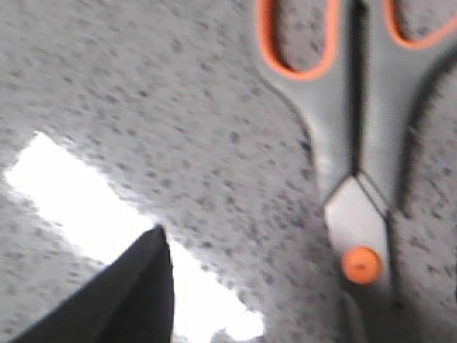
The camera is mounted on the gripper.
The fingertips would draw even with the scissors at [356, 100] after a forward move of 72 millimeters.
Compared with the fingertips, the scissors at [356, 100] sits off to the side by 11 millimeters right.
